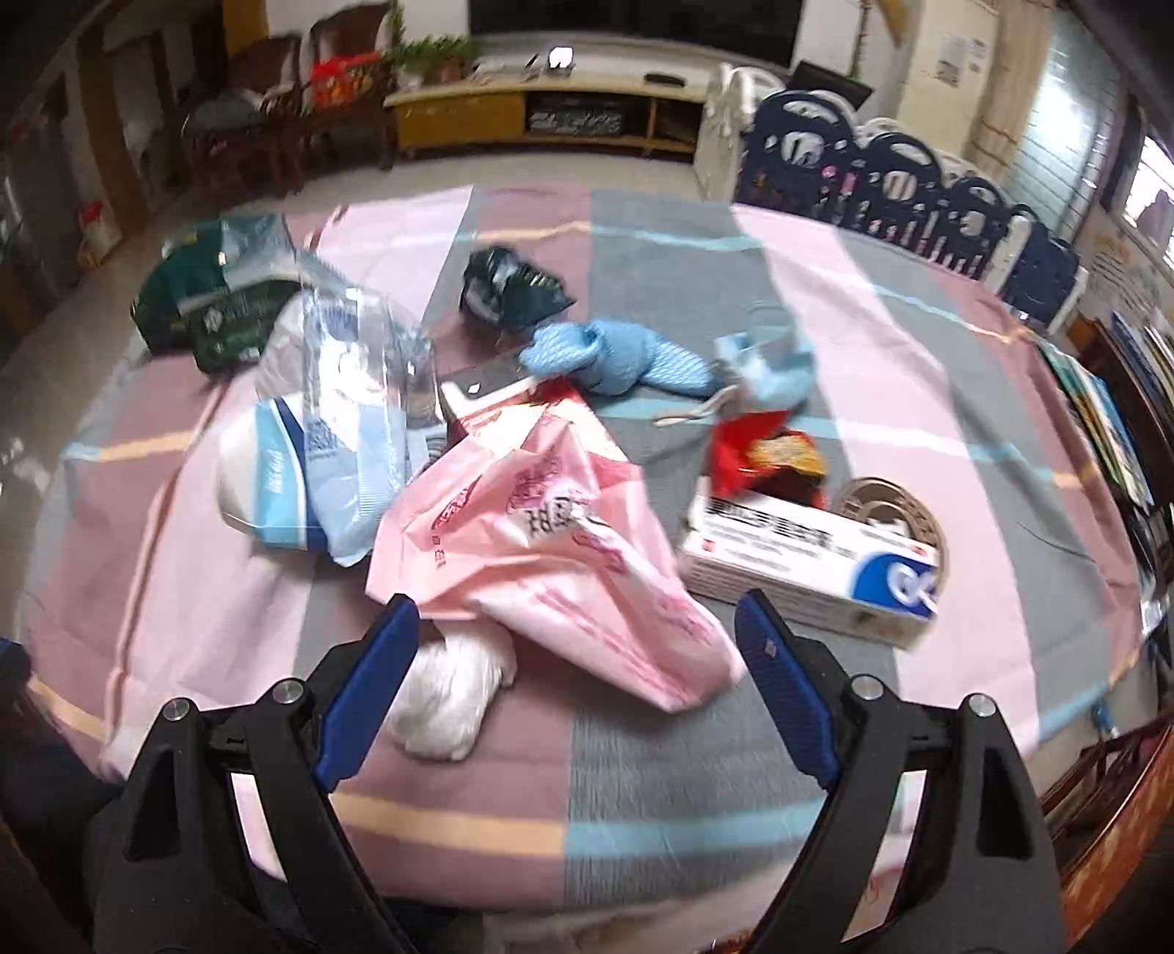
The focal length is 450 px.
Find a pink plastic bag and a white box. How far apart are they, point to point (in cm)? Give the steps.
Pink plastic bag: at (544, 538), depth: about 14.2 cm
White box: at (829, 571), depth: about 17.0 cm
Offset in the image plane: about 12.0 cm
Depth offset = 17.0 - 14.2 = 2.8 cm
Straight-line distance = sqrt(offset in the image plane^2 + depth offset^2) = sqrt(12.0^2 + 2.8^2) = 12.3 cm
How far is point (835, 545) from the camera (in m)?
0.18
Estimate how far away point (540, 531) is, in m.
0.14
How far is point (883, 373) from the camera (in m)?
0.28
